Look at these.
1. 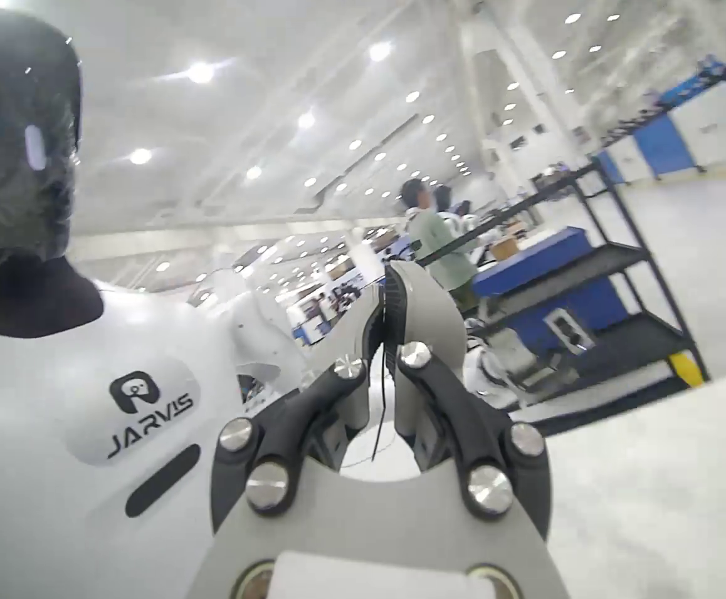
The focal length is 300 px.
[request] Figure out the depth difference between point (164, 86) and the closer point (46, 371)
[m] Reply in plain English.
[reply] by 2.64 metres
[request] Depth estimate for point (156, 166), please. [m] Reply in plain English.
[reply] Estimated at 3.70 metres.
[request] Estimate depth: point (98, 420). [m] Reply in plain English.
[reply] The depth is 0.21 metres.
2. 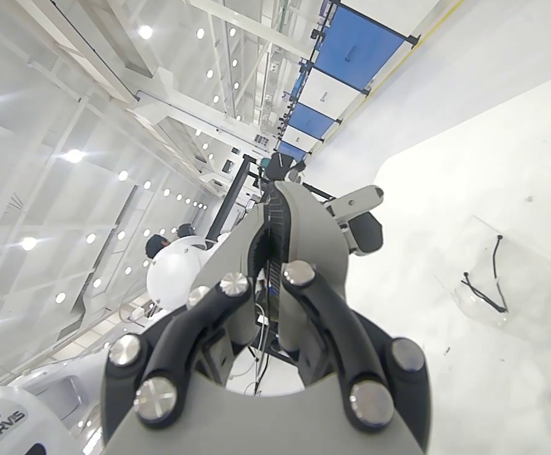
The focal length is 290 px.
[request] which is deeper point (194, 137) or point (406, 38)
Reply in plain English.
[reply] The more distant is point (194, 137).
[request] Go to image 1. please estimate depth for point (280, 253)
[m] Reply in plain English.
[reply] It's about 6.46 metres away.
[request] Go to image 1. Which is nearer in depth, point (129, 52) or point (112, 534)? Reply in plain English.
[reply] Point (112, 534) is closer to the camera.
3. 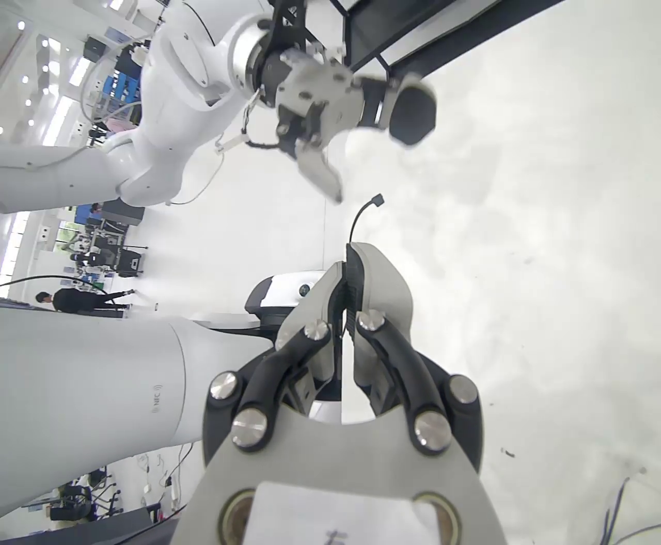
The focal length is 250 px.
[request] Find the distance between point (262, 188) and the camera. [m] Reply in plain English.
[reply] Approximately 2.02 metres.
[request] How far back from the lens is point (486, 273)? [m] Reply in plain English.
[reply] Around 0.26 metres.
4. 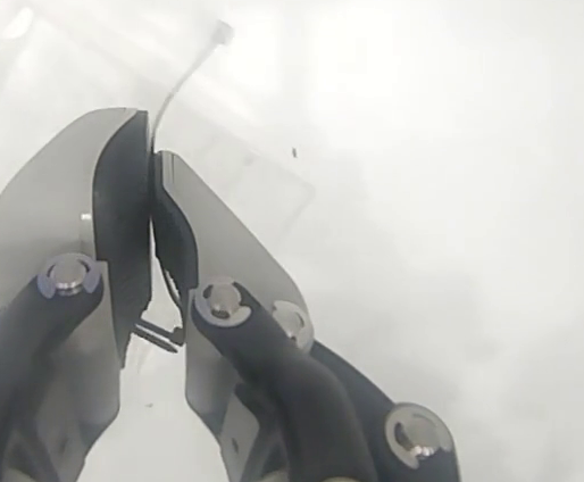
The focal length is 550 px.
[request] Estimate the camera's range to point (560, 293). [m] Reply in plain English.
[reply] Maybe 0.24 metres.
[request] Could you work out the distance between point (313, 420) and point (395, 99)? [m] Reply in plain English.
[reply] They're about 0.13 metres apart.
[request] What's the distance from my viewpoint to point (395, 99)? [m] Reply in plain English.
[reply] Somewhere near 0.18 metres.
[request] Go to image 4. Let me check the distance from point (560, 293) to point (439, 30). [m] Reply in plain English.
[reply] It comes to 0.12 metres.
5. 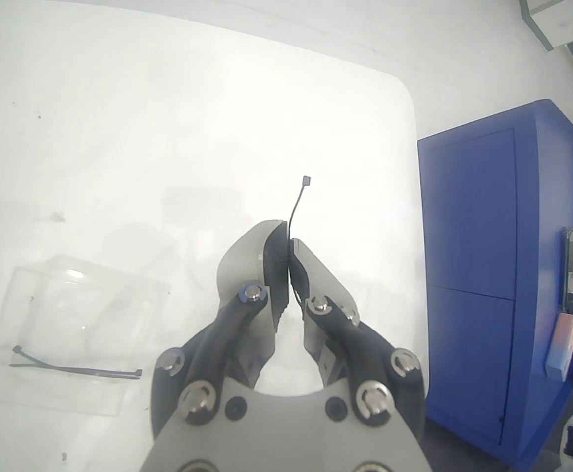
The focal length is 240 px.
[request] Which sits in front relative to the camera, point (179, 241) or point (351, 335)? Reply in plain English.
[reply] Point (351, 335) is nearer.
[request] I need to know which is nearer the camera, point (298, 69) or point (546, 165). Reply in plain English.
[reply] Going with point (298, 69).
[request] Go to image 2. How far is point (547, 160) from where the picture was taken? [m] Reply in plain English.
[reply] Around 0.35 metres.
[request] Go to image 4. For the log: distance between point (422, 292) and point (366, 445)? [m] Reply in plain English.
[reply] Around 0.15 metres, point to point.
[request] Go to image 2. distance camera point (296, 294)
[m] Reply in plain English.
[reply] 0.09 metres, roughly.
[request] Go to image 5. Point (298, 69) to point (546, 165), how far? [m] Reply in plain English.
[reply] Around 0.42 metres.
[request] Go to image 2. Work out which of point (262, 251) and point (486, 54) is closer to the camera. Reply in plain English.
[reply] The nearer one is point (262, 251).
